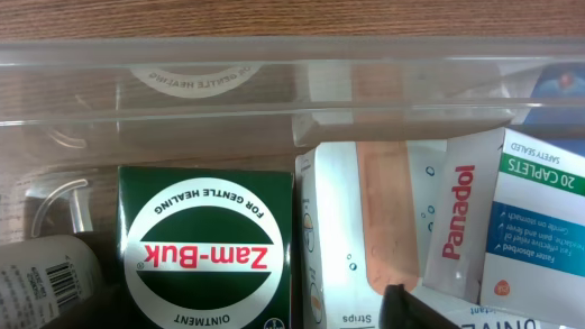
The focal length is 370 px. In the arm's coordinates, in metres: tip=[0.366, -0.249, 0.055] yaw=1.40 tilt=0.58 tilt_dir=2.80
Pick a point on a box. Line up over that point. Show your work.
Box: pixel (203, 218)
Where the gripper would land: (242, 282)
Offset right in the picture ≈ -0.015 m
Offset up in the picture ≈ 0.022 m
Picture right, in the arm's axes = (cos(yaw), sin(yaw)) = (cos(1.40), sin(1.40)) = (0.170, 0.985)
Picture up, in the arm's axes = (-sin(yaw), cos(yaw)) = (-0.985, 0.170)
Move = offset right × picture right + offset up × picture up = -0.015 × (0.170, 0.985) + 0.022 × (-0.985, 0.170) = (-0.024, -0.011) m
Goal = tip + move = (0.366, -0.249) + (-0.024, -0.011) = (0.342, -0.260) m
Length of the move = √((-0.024)² + (-0.011)²) = 0.026 m
Lined up already (within 0.02 m)? 0.026 ≥ 0.02, so no
